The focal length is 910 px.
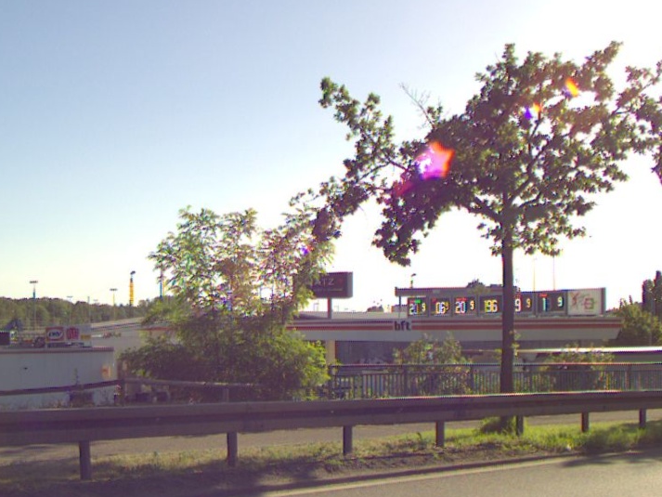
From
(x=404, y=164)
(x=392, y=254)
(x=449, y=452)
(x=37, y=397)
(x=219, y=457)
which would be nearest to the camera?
(x=37, y=397)

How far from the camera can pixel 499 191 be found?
52.6 feet

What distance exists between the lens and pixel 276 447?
11.5m

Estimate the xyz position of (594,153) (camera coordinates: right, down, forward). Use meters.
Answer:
(4.34, -1.49, 17.14)

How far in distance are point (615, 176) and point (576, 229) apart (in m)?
1.67

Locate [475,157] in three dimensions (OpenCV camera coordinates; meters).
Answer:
(2.32, -1.42, 16.38)

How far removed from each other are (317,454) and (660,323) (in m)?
67.2

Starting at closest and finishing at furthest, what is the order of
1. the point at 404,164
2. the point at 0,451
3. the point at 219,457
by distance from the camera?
the point at 0,451, the point at 219,457, the point at 404,164

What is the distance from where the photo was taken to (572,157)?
1679 cm

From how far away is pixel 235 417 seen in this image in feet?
31.7

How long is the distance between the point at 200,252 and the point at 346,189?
280 centimetres

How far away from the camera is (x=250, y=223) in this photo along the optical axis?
1661 centimetres

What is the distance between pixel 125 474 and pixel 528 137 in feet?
40.5

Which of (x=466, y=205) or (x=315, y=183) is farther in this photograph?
(x=466, y=205)

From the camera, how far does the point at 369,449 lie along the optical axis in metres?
11.3

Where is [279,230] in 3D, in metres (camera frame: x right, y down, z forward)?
(-0.96, -0.31, 16.69)

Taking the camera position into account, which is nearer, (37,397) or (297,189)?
(37,397)

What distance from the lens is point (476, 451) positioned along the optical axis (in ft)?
41.0

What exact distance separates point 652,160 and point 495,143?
2.69 metres

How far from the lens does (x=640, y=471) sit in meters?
12.1

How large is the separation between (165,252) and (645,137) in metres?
8.05

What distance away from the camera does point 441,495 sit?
912cm

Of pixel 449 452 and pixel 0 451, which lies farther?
pixel 449 452
